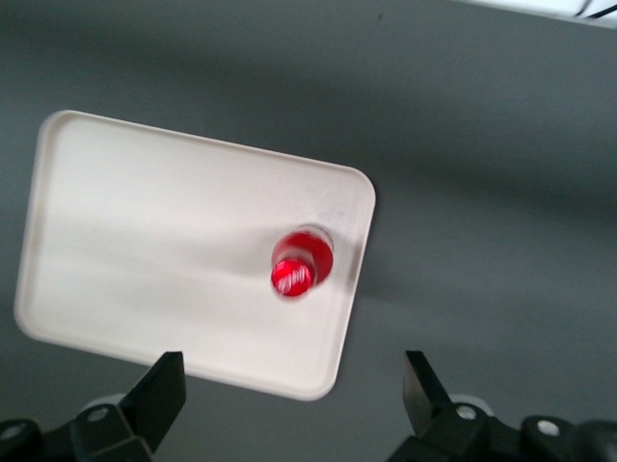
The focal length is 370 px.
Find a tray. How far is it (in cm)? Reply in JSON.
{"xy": [124, 249], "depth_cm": 42.3}
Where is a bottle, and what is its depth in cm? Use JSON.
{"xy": [300, 265], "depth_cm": 27.4}
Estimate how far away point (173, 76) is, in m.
0.404
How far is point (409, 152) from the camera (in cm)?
40.2
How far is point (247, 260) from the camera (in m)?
0.418
